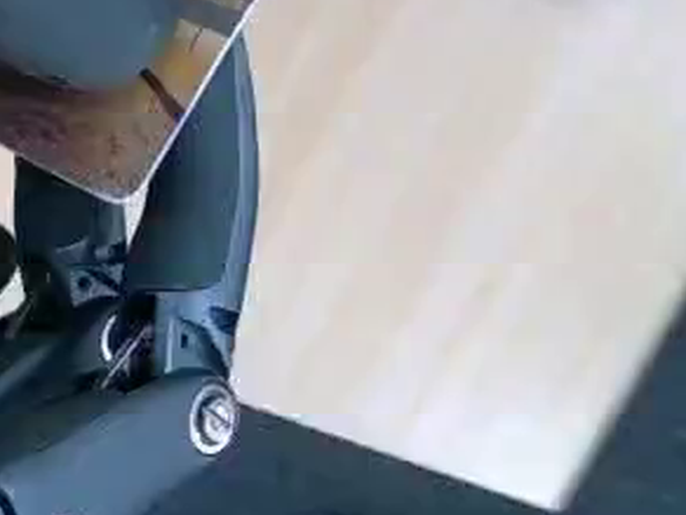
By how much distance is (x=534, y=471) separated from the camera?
541 mm

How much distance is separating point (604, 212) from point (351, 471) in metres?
1.11

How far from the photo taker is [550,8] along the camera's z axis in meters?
0.43

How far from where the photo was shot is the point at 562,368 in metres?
0.52

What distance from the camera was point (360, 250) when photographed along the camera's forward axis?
1.381 ft

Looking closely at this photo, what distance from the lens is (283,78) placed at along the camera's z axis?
36.9 centimetres

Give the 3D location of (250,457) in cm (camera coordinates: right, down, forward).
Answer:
(-13.3, 27.4, 141.7)

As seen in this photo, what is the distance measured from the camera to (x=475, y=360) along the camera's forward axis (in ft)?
1.59

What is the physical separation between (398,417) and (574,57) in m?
0.17

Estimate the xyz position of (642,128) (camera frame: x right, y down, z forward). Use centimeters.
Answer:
(13.1, -5.9, 48.8)

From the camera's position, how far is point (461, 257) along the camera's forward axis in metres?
0.45

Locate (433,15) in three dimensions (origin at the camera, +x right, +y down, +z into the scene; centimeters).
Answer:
(3.3, -9.3, 39.6)

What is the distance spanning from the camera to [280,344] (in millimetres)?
416

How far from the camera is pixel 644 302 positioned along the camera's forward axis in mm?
535

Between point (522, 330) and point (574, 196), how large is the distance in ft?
0.22

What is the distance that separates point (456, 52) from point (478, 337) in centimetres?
13.6
